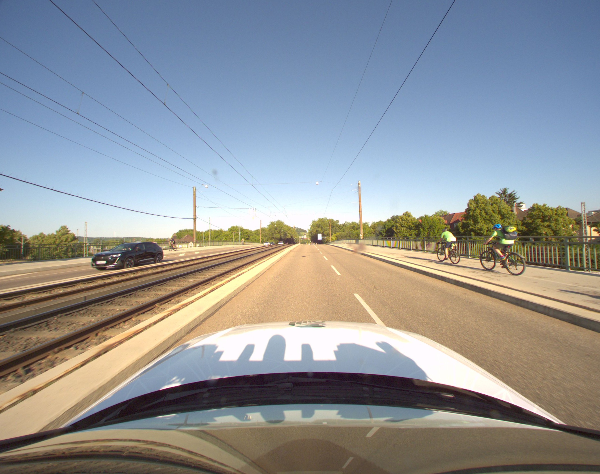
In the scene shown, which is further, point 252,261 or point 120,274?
point 252,261

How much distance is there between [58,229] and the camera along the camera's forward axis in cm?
7795

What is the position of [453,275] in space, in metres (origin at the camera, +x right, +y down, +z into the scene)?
(4.90, 1.30, 7.38)

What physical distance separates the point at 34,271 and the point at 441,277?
21.0 meters

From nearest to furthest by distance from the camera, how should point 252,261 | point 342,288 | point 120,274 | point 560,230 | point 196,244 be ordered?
point 342,288, point 120,274, point 252,261, point 196,244, point 560,230

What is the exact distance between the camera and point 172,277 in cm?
806

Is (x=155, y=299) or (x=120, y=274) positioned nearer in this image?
(x=155, y=299)

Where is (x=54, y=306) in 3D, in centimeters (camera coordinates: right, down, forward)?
(-535, 149, 480)

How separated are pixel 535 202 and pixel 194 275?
77.1 metres

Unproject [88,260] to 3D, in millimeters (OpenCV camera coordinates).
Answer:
(-16993, 1885, 17673)

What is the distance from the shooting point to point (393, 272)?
940cm

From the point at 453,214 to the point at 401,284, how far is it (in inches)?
3337

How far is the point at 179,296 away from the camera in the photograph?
5628 millimetres

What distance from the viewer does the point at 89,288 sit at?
6582 millimetres

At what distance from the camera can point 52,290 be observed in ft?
22.6

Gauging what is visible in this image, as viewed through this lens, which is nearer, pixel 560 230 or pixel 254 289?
pixel 254 289

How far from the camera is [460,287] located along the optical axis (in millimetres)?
6477

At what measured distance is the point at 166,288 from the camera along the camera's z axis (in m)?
6.79

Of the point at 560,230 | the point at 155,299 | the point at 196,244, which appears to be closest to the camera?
the point at 155,299

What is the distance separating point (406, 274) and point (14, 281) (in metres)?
16.4

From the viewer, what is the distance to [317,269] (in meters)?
10.5

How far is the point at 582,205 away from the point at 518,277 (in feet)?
173

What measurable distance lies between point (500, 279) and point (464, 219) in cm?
6876
